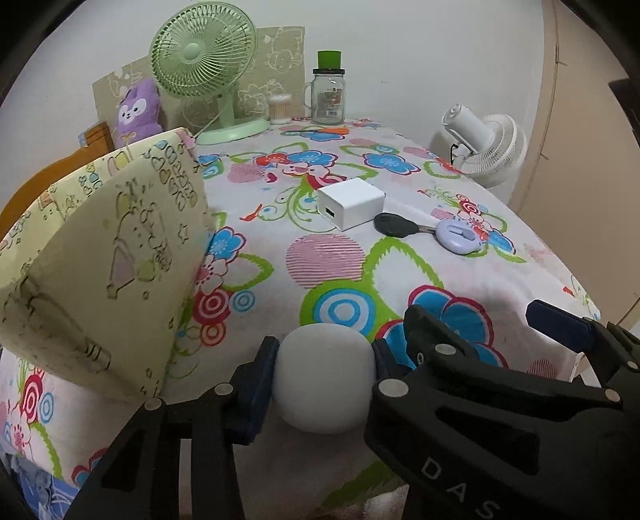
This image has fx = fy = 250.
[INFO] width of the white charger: 5.7cm.
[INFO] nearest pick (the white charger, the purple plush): The white charger.
